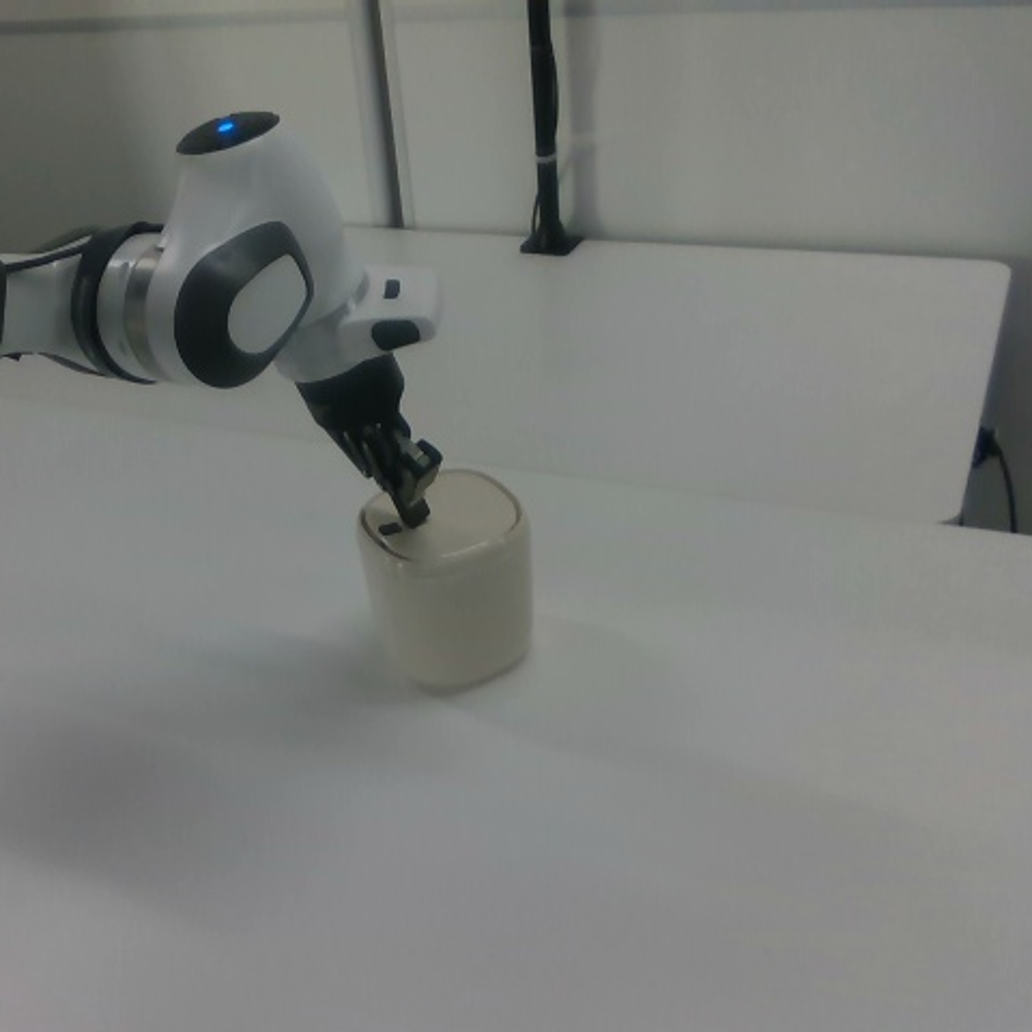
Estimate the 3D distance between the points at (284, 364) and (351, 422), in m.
0.067
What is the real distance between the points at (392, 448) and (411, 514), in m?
0.095
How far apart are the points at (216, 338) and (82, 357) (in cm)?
11.9
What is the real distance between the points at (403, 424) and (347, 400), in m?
0.051
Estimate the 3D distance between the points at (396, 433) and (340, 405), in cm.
5.2
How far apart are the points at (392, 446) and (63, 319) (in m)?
0.254
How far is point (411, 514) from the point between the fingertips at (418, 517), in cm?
1.7
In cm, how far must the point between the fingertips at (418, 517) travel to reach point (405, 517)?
1.8
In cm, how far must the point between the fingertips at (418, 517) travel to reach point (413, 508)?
2.6
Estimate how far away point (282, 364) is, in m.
0.913
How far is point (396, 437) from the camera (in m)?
0.959
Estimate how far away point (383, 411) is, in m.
0.943
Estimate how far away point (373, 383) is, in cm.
92.8
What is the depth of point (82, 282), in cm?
83.5
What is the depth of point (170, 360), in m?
0.802
